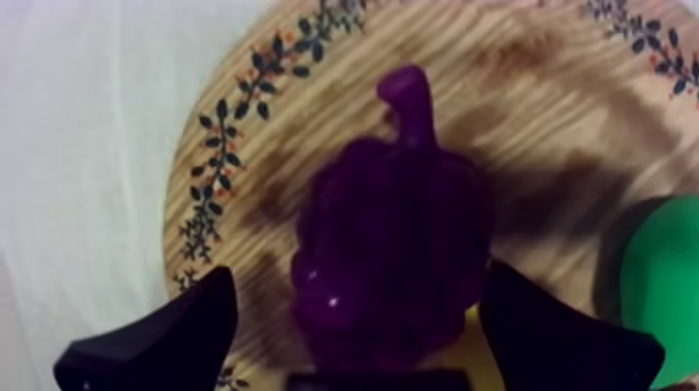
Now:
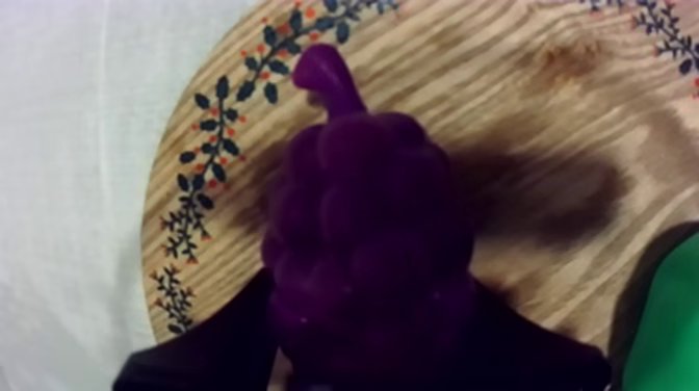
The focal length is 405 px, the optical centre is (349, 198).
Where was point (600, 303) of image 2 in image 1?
[578, 277]
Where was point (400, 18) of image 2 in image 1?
[366, 34]
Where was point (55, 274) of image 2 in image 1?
[87, 285]
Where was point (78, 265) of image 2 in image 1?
[108, 276]
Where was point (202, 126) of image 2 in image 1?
[207, 143]
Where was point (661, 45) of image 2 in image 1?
[610, 28]
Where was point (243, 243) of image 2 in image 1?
[250, 243]
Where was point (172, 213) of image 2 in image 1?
[188, 221]
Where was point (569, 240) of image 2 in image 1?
[540, 219]
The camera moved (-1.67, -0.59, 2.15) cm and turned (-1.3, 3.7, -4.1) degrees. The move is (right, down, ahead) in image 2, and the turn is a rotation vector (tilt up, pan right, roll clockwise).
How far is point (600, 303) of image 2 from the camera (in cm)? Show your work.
Same point in image 1: (578, 277)
Lens distortion: too large to triangulate
Depth by eye ≈ 14.1 cm
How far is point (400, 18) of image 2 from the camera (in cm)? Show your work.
Same point in image 1: (366, 34)
Lens distortion: too large to triangulate
Depth by eye ≈ 13.3 cm
